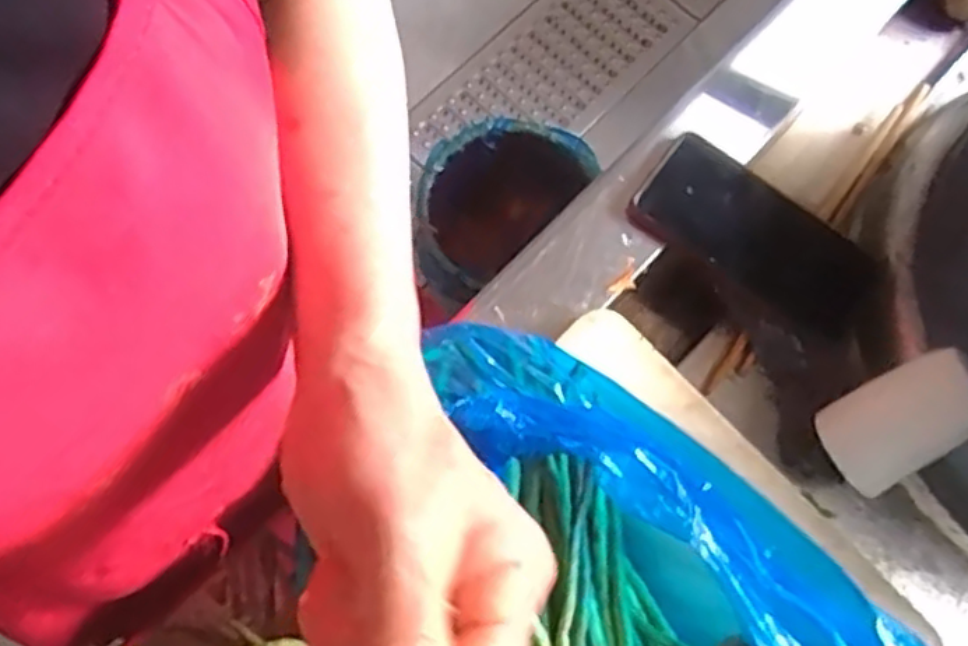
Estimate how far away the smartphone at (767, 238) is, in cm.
56.8
